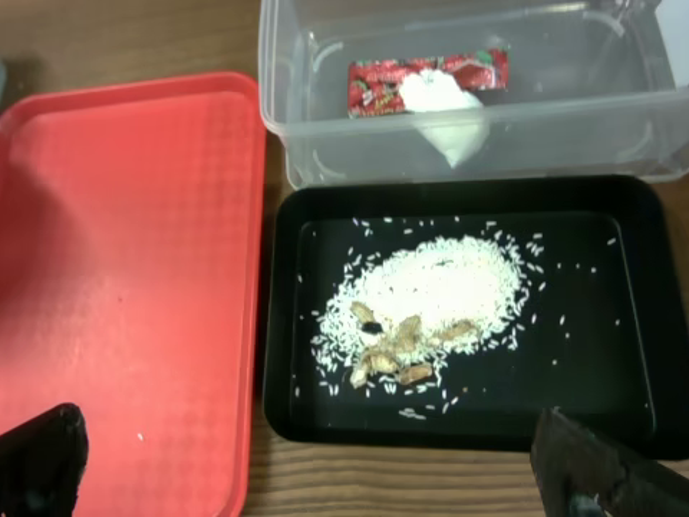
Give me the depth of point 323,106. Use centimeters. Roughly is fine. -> 43
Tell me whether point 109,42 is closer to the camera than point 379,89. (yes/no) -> No
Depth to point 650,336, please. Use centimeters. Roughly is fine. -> 33
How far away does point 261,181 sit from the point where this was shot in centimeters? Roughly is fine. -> 40
